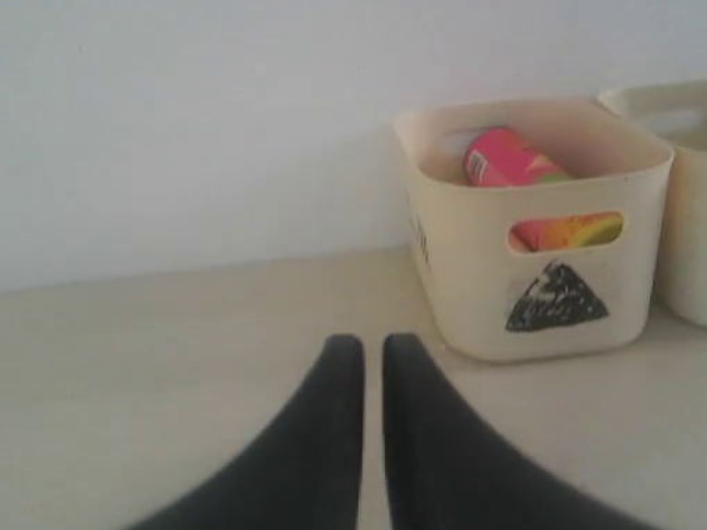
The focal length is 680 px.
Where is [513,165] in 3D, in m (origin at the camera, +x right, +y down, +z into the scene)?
(0.139, -0.086, 0.587)

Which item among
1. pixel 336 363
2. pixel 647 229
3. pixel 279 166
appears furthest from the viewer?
pixel 279 166

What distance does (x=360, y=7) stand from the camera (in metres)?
0.62

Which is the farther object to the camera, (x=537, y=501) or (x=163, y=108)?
(x=163, y=108)

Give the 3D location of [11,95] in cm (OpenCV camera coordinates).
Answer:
(-31.1, -15.5, 63.3)

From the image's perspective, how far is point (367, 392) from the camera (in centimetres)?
10.9

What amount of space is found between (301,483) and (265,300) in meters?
0.58

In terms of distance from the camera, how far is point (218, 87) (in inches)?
25.20

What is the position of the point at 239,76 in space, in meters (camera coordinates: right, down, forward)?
(-0.107, -0.177, 0.637)

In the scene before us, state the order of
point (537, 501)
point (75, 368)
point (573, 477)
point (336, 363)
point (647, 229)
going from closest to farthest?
point (537, 501)
point (336, 363)
point (573, 477)
point (647, 229)
point (75, 368)

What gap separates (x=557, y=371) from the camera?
19.59 inches

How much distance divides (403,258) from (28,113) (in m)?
0.38

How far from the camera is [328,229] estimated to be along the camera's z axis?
2.342 ft

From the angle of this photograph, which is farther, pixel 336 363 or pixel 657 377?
pixel 657 377

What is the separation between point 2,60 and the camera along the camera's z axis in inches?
24.35

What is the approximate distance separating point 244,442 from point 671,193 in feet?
1.14

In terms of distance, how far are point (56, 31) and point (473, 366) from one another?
46.1 cm

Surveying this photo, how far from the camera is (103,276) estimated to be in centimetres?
72.2

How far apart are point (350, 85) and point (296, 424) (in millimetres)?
594

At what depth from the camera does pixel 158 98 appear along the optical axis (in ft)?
2.10

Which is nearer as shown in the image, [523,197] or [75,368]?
[523,197]

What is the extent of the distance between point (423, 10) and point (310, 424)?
597 millimetres

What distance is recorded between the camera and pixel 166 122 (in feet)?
2.14
